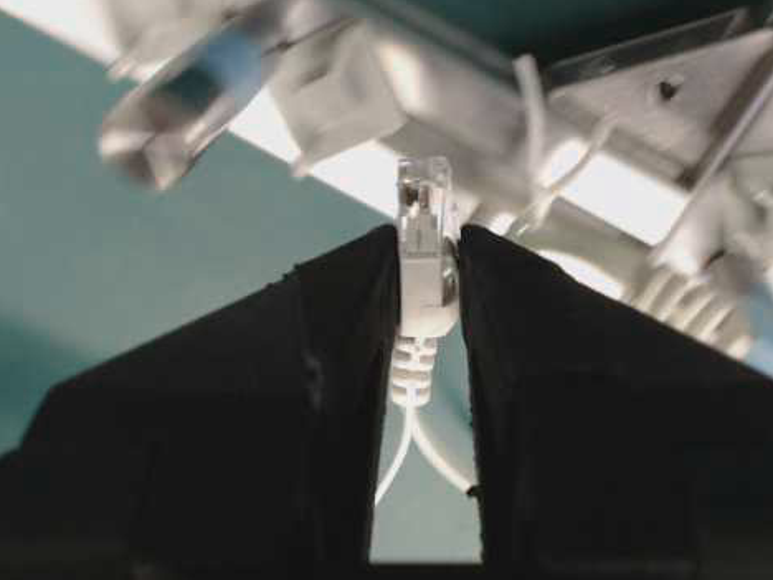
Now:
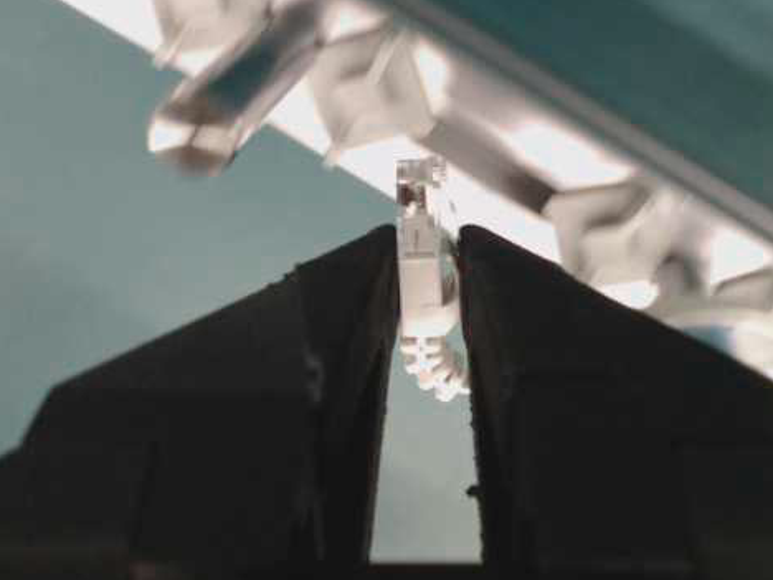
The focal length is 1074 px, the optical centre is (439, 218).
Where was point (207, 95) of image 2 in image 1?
moved
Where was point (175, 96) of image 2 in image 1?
moved
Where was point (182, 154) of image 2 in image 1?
moved
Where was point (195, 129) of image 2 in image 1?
moved
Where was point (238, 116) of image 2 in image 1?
moved
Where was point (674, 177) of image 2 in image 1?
out of view
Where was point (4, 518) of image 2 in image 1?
on the gripper
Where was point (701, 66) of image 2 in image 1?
out of view
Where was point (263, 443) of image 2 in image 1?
on the gripper
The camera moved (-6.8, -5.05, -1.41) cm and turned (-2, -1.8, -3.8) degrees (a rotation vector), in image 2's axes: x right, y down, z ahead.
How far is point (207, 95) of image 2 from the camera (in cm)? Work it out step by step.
In image 1: it moved, so can't triangulate
Depth by eye ≈ 14.5 cm
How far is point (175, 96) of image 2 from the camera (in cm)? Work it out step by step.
In image 1: it moved, so can't triangulate
Depth by eye ≈ 14.4 cm
